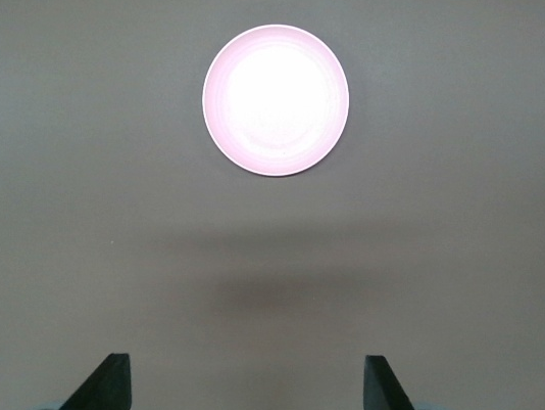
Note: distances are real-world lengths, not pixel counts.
Q: How far is the point at (395, 153) to the point at (523, 82)? No need to be exact. Don't use digits.
A: Twenty centimetres.
Q: What's the distance from my viewpoint to the point at (309, 165)? No need to be exact. Don't use digits.
A: Fifty-five centimetres.
Q: How far is the point at (395, 153) from where the picture was taken? No need to be exact. Don't use digits.
A: Fifty-six centimetres.
Q: What depth does the camera see the point at (147, 99) at? No need to be exact. Don't use digits.
A: Fifty-seven centimetres.
